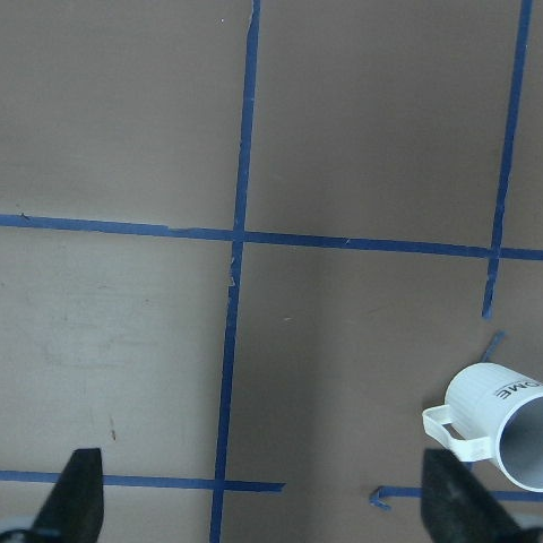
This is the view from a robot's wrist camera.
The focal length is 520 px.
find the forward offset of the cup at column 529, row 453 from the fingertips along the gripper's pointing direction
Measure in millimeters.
283

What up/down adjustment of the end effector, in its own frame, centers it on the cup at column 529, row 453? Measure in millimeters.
down: 131

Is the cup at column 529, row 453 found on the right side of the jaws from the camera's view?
Yes.

